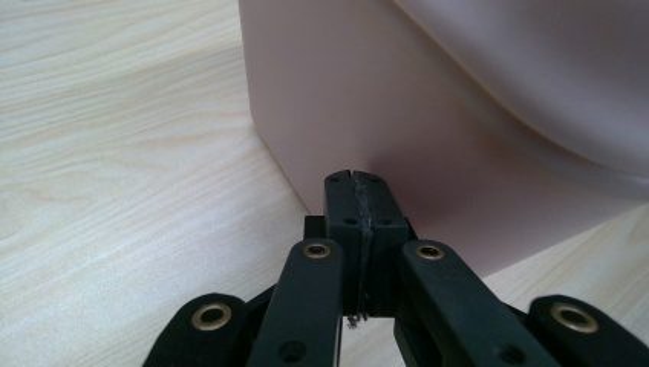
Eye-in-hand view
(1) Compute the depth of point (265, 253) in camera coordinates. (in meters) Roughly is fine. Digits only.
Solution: 0.17
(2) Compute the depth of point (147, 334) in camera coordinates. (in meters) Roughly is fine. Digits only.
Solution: 0.14
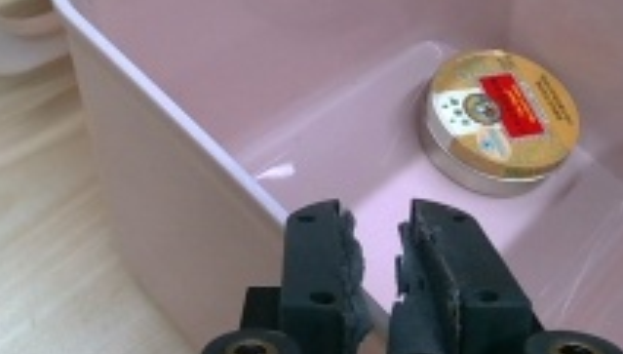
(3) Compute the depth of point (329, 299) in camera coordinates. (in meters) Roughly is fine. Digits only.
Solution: 0.08
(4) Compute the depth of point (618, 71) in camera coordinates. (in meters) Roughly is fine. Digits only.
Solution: 0.28
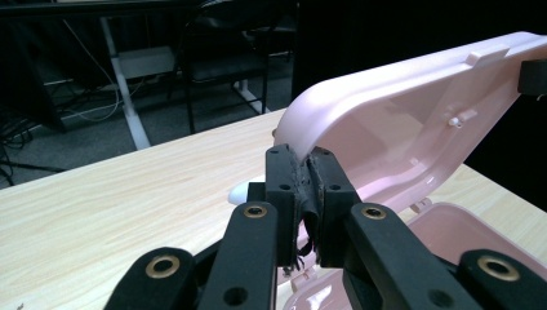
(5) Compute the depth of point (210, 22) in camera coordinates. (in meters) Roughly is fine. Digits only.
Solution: 1.12
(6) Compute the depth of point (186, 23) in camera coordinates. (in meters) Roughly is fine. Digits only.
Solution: 1.04
